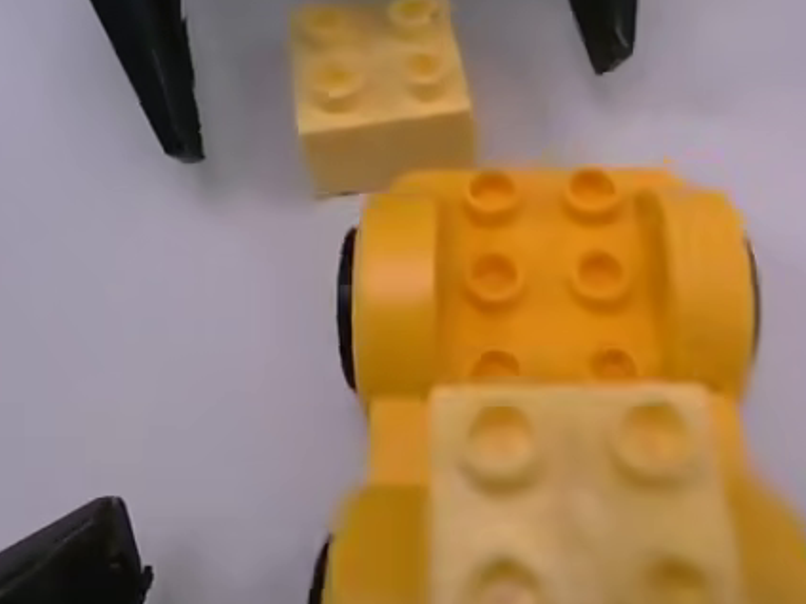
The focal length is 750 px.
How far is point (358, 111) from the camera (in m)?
0.134
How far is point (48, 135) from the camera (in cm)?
16.1
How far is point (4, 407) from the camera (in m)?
0.127
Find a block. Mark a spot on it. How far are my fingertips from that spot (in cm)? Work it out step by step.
Where the fingertips would meet: pixel (488, 536), depth ≈ 9.5 cm
Block: pixel (377, 69), depth ≈ 13.9 cm
Forward = object depth − fingertip depth = 13.9 − 9.5 = 4.4 cm
Right of the fingertips ≈ -2.0 cm
Down from the fingertips ≈ -7.1 cm
Straight-line distance = √(forward² + right² + down²) = √(4.4² + (-2.0)² + (-7.1)²) = 8.6 cm
